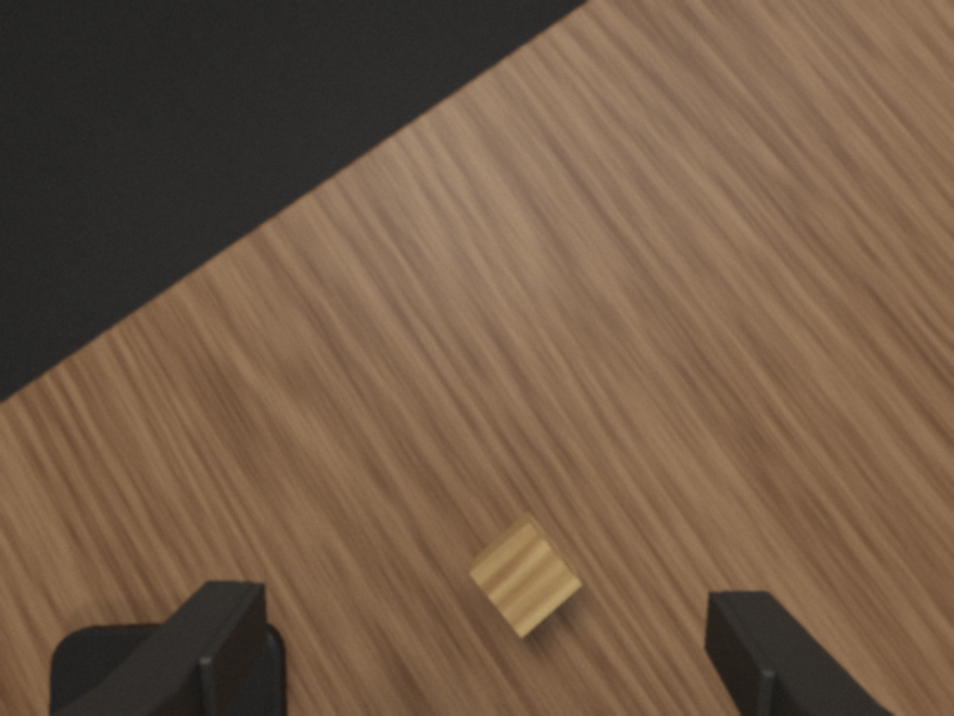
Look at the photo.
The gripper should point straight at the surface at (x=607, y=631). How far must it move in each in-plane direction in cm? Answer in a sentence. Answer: The move is 3.8 cm to the right and 5.5 cm down.
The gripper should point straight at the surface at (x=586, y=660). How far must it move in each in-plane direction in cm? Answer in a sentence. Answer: The move is 3.1 cm to the right and 6.3 cm down.
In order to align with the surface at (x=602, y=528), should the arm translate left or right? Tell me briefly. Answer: Right for the surface at (x=602, y=528).
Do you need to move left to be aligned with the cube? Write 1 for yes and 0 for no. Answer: 0
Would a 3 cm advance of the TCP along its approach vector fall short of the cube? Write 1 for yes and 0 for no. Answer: 1
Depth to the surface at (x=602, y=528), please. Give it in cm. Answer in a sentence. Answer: I'd say 18.8 cm.
